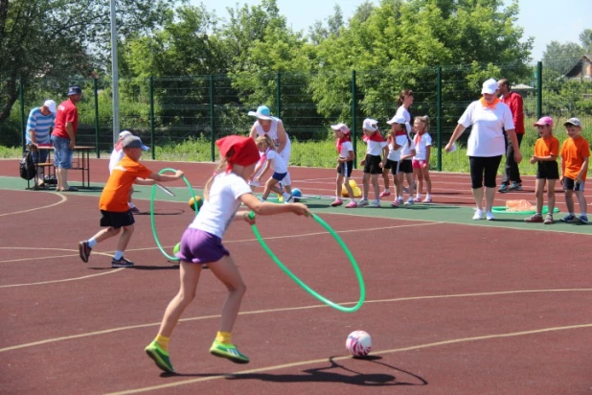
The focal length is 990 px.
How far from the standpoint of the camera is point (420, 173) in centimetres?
1825

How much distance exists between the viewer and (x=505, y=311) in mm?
8625

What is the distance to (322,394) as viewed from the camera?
610 centimetres

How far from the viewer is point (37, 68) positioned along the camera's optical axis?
42.3 meters

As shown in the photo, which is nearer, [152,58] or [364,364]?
[364,364]

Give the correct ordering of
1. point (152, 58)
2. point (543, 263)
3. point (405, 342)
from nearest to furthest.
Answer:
point (405, 342)
point (543, 263)
point (152, 58)

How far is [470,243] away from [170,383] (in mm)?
7216

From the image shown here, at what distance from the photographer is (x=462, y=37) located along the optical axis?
40.7 m

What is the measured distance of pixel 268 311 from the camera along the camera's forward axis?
344 inches

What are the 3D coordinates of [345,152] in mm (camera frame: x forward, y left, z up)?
(17359, -868, 784)

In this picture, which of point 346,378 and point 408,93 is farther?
point 408,93

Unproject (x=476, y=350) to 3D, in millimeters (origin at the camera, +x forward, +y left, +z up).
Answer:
(7160, -1310, -1109)

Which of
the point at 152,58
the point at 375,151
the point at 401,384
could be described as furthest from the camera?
the point at 152,58

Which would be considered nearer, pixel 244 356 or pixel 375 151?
pixel 244 356

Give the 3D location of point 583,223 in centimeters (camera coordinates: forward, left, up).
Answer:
(1458, -425, -39)

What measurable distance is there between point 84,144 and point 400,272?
2809 centimetres

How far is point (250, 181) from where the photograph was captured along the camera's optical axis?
57.7 feet

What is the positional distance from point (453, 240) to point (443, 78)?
1514 centimetres

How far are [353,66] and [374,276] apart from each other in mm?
34794

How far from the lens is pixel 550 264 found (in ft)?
36.9

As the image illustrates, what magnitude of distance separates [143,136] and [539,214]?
22.3m

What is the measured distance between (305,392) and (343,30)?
44198mm

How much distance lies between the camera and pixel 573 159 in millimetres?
14289
